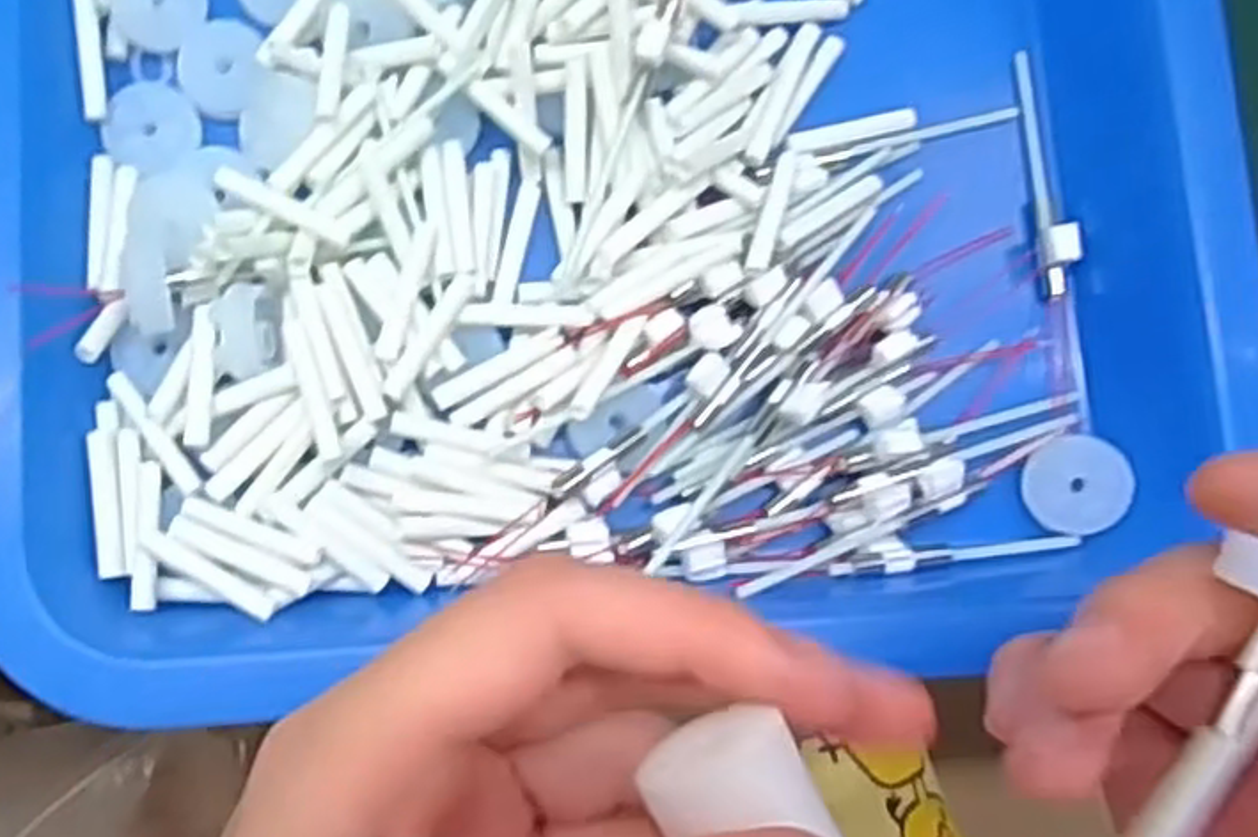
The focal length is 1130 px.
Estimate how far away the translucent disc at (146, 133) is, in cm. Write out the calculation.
Endpoints: (101, 130), (203, 130)
Real size: about 2.3 cm
Apparent size = 203 - 101 = 102 px
Depth = focal length * real size / apparent size = 1130 * 2.3 / 102 = 25.5 cm
